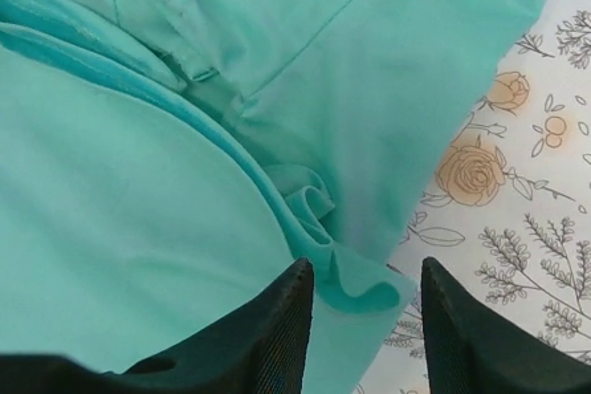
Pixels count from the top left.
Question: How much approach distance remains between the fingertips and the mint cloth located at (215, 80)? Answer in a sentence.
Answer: Moving straight along its axis, the tool tip reaches the level of the mint cloth located at (215, 80) after 10.4 cm.

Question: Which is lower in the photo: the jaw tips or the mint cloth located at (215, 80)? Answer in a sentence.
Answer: The jaw tips are lower in the photo.

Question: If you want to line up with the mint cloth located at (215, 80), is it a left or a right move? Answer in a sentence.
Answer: Measured against the claw, the mint cloth located at (215, 80) lies left.

